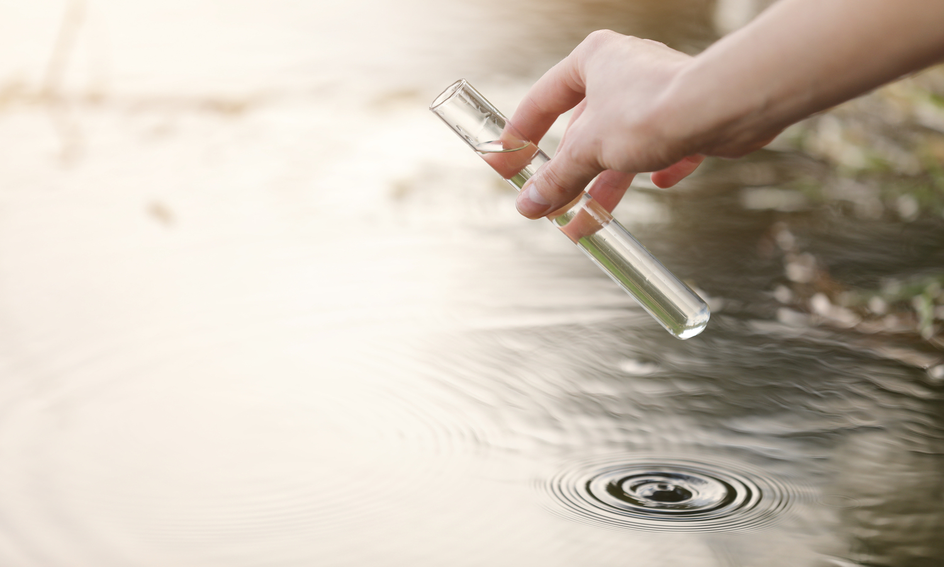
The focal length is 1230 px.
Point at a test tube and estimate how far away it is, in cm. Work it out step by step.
Position in the image: (575, 213)
Edge pixels: (443, 92), (702, 330)
Size in pixels = sqrt((702 - 443)^2 + (330 - 92)^2) = 352 px
Actual size ≈ 15.5 cm
Distance = focal length * actual size / size in pixels = 1230 * 15.5 / 352 = 54.2 cm
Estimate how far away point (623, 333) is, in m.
0.72
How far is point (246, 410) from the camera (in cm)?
63.3
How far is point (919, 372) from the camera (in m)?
0.66
